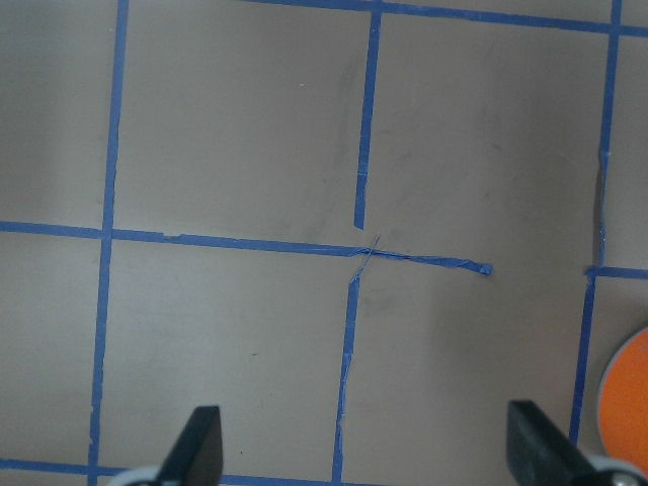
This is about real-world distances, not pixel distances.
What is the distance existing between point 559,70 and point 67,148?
0.480 m

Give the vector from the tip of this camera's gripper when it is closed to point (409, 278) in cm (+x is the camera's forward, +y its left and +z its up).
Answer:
(30.2, -7.1, 2.4)

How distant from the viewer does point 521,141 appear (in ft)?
1.501

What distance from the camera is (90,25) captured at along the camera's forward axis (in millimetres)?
444

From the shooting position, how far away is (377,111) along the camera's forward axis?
45.3 cm

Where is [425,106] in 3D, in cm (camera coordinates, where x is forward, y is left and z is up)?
(45.4, -9.7, 13.3)

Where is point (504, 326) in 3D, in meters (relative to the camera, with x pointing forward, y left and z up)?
(0.467, -0.178, -0.081)

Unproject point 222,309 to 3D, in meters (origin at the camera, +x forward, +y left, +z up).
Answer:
(0.460, 0.101, -0.063)

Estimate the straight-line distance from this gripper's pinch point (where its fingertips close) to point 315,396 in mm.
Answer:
321

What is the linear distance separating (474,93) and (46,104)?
41.1cm

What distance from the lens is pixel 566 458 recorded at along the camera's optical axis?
0.112 meters

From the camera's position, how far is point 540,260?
46.4cm

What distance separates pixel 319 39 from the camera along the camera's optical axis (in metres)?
0.449

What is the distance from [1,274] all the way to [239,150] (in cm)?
26.1

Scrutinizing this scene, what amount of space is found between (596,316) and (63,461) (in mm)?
551

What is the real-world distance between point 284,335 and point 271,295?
0.042m

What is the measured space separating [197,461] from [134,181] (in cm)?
38.4

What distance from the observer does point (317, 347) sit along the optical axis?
0.464 m

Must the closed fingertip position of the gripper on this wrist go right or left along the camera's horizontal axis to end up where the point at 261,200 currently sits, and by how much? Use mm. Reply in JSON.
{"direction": "left", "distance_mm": 74}

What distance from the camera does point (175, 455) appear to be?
11.6 centimetres

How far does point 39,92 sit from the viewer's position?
0.447 m

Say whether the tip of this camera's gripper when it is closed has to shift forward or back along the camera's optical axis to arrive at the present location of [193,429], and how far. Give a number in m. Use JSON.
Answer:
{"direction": "back", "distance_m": 0.032}
